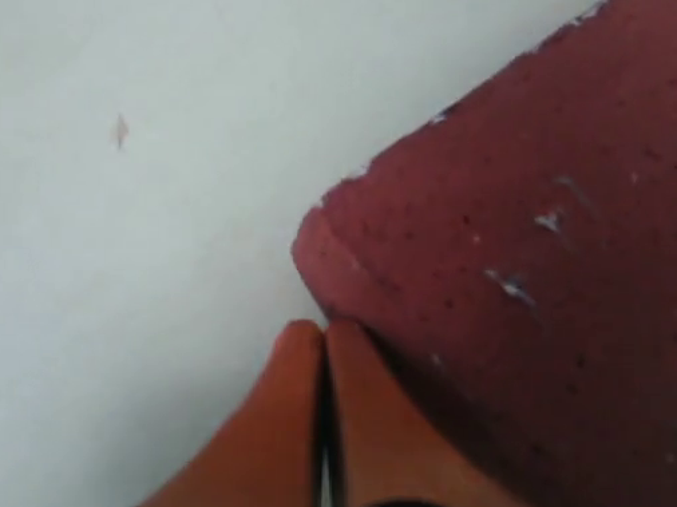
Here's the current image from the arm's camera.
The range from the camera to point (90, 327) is 14.3 cm.
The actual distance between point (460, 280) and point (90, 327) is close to 8.1 cm.
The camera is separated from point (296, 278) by 14.7 cm.
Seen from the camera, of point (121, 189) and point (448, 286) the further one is point (121, 189).
